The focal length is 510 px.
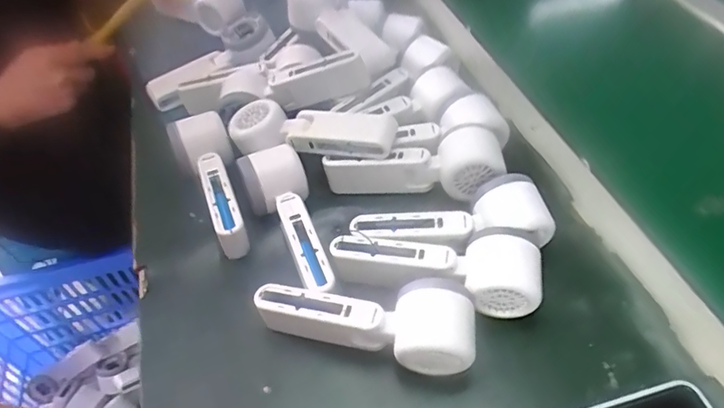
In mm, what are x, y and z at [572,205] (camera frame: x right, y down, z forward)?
(194, 2, 466)

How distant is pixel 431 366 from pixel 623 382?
0.461 feet

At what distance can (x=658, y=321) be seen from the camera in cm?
39.3

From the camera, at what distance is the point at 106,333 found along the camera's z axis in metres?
0.956

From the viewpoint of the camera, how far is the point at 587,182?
1.620 ft

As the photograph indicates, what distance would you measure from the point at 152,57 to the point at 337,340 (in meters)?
0.366

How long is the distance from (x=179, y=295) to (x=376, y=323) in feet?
0.628

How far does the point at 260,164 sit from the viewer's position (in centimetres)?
46.2

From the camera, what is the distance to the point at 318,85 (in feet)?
1.713

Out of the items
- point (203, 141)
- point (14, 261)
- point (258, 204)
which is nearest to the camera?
point (258, 204)

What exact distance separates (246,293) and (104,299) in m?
0.581

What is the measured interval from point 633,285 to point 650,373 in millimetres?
72

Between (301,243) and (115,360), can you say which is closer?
(301,243)

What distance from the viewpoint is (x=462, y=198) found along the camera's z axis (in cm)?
46.7

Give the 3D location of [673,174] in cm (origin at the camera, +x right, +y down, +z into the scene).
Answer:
(78.1, -7.5, 127.3)

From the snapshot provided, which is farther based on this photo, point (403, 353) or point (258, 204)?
point (258, 204)

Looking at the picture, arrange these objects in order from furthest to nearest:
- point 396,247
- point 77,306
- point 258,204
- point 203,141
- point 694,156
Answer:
1. point 694,156
2. point 77,306
3. point 203,141
4. point 258,204
5. point 396,247

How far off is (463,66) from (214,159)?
0.295 metres

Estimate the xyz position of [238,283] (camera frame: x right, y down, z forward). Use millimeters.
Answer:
(-109, 70, 447)

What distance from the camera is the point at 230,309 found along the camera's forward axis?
1.416 feet

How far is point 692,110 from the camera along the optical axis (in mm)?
1195

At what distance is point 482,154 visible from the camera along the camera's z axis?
1.541 feet

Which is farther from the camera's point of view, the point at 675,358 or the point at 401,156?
the point at 401,156
